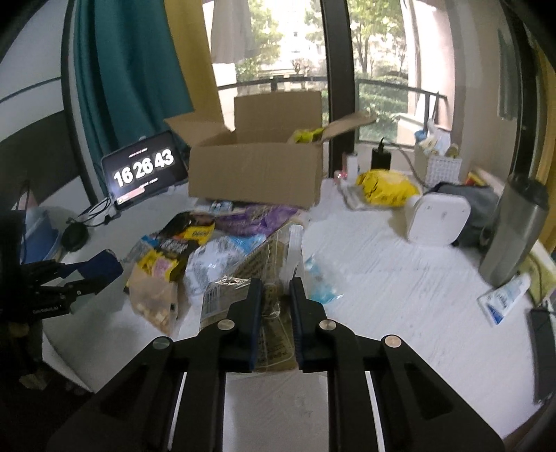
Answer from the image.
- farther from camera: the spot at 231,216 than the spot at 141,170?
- No.
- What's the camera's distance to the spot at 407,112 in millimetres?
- 1602 mm.
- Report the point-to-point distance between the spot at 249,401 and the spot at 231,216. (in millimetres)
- 214 mm.
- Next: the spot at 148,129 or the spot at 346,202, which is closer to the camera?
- The spot at 346,202.
